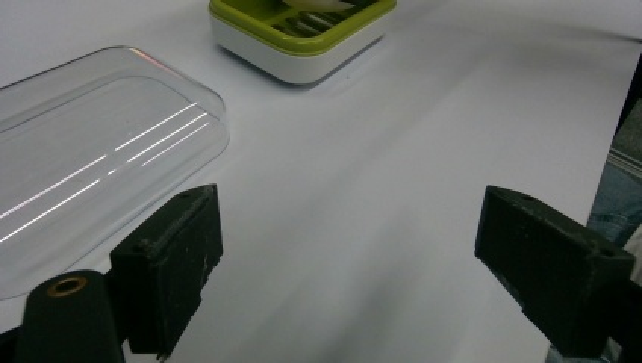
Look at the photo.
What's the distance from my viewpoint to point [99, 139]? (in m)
0.184 m.
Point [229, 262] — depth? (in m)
0.152 m.
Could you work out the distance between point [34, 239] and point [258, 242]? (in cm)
9.9 cm.
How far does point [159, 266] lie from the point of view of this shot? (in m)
0.066 m.
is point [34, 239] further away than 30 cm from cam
No.
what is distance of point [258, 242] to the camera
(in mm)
159 mm.
